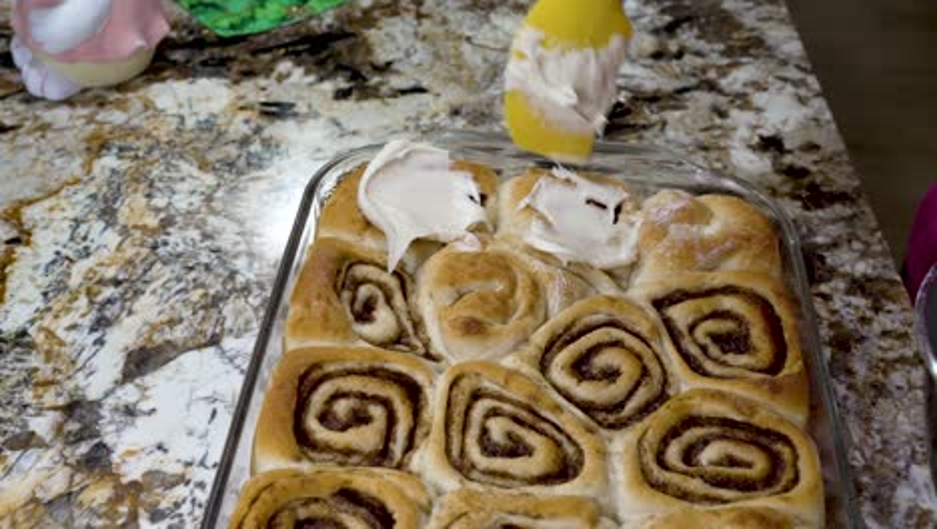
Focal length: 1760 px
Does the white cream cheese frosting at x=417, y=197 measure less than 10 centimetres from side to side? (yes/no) yes
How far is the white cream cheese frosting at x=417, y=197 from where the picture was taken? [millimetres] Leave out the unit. 827
